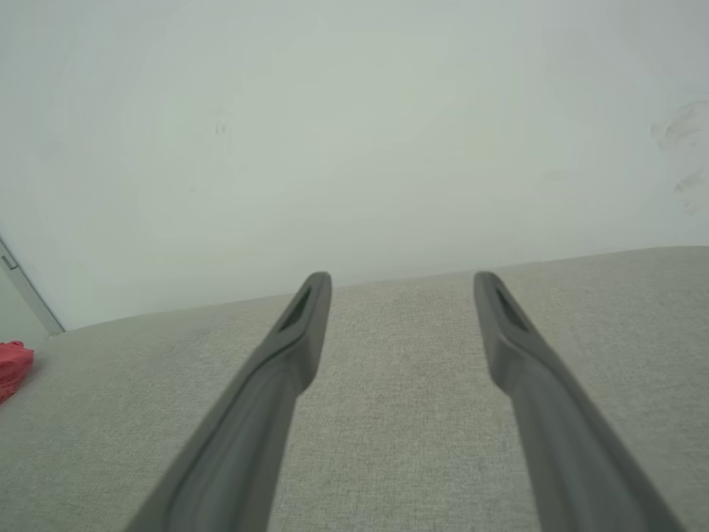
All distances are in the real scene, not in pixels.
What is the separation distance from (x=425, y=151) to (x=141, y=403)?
518 millimetres

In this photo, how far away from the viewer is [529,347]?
7.4cm

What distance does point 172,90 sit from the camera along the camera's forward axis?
2.122 feet

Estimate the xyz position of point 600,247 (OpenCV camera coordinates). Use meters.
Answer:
(0.439, -0.033, 0.589)

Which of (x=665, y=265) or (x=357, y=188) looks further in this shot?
(x=357, y=188)

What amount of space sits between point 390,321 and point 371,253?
29.9 cm

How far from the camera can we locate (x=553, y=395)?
0.064 m

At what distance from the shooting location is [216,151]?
0.674 m

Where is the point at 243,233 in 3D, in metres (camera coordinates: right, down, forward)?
(-0.215, -0.065, 0.734)

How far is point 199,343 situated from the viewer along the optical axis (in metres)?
0.480

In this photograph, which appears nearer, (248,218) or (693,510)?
(693,510)

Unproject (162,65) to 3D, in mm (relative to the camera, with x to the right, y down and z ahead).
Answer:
(-323, -340, 632)

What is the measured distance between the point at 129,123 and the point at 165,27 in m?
0.184

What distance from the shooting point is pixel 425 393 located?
0.295 meters

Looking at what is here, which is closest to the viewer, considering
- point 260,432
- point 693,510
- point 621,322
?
point 260,432

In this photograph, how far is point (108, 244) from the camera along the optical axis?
0.820 meters

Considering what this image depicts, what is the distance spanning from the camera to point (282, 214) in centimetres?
69.8

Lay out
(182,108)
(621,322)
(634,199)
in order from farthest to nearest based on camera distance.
(182,108)
(634,199)
(621,322)

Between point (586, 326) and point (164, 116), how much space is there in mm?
734

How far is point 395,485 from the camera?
23.5 cm

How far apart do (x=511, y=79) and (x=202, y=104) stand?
1.692ft

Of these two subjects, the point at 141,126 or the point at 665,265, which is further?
the point at 141,126

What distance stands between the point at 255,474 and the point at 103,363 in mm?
550
